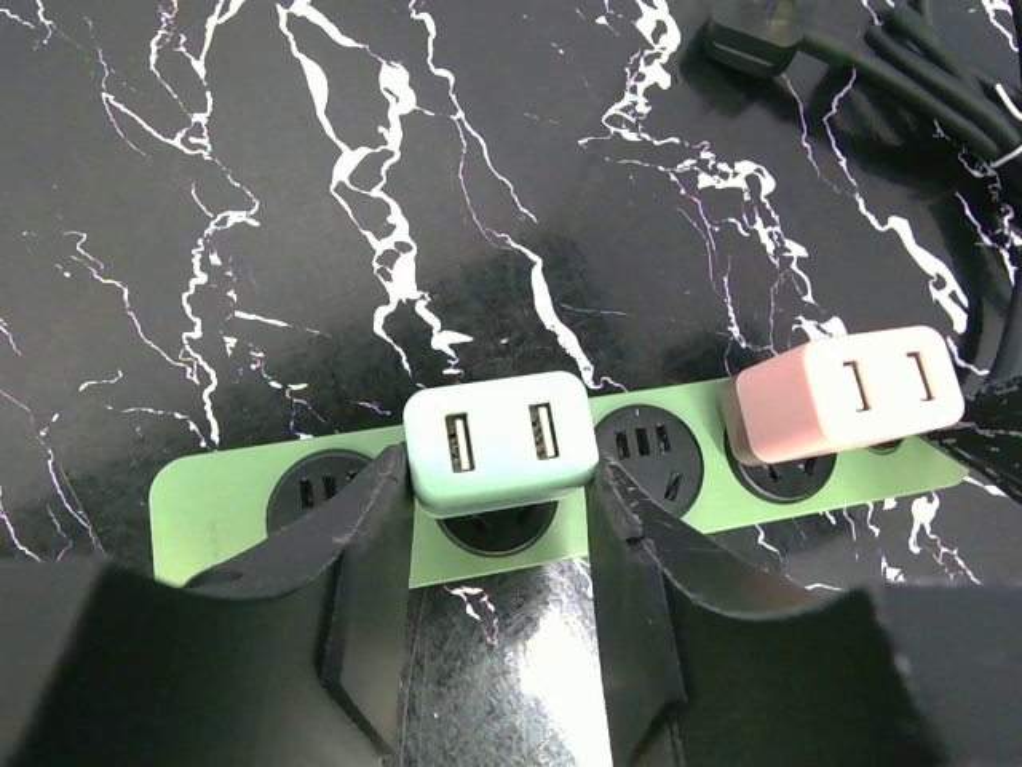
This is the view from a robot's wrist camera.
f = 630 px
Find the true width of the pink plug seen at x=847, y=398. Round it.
1 inch
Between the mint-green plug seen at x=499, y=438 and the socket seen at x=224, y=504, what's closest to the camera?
the mint-green plug
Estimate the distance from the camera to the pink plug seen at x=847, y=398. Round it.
6 inches
